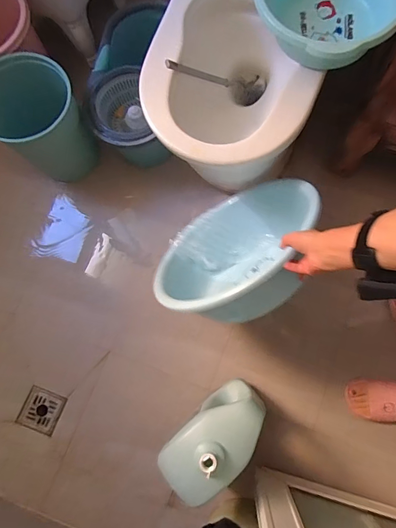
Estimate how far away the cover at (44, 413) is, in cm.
95.2
